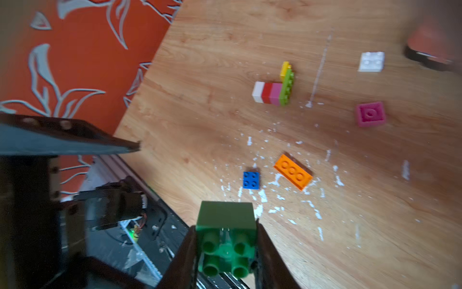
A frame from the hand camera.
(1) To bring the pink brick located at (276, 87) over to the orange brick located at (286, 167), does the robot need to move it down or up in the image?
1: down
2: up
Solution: 1: down
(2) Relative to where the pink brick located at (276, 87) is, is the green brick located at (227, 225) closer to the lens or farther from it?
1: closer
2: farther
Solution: 1: closer
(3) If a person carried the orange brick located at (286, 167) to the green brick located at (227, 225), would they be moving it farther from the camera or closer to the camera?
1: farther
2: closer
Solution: 2: closer
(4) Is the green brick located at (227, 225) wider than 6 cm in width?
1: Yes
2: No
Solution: 2: No
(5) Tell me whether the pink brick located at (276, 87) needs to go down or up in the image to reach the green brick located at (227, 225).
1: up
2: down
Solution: 2: down
